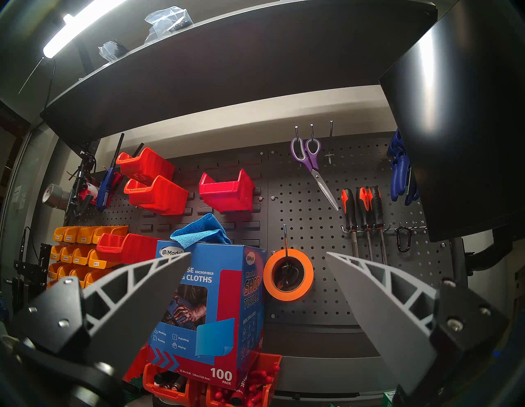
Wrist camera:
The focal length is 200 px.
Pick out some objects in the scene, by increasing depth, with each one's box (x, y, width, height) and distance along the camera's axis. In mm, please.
1. blue cardboard box: [148, 241, 119, 148], 304 mm
2. orange tape roll: [264, 249, 50, 53], 416 mm
3. blue microfiber cloth: [170, 213, 61, 36], 419 mm
4. clear plastic bag: [144, 6, 49, 38], 442 mm
5. red plastic bin: [199, 169, 56, 44], 455 mm
6. screwdriver: [356, 187, 17, 74], 464 mm
7. screwdriver: [368, 186, 19, 78], 465 mm
8. red plastic bin: [97, 233, 63, 31], 472 mm
9. screwdriver: [341, 188, 18, 70], 474 mm
10. purple scissors: [291, 124, 48, 87], 479 mm
11. clear plastic bag: [98, 40, 31, 22], 485 mm
12. red plastic bin: [124, 176, 65, 39], 521 mm
13. red plastic bin: [116, 147, 60, 39], 549 mm
14. yellow plastic bin: [88, 250, 31, 19], 556 mm
15. yellow plastic bin: [72, 245, 24, 21], 609 mm
16. yellow plastic bin: [76, 226, 24, 18], 611 mm
17. yellow plastic bin: [60, 245, 19, 18], 627 mm

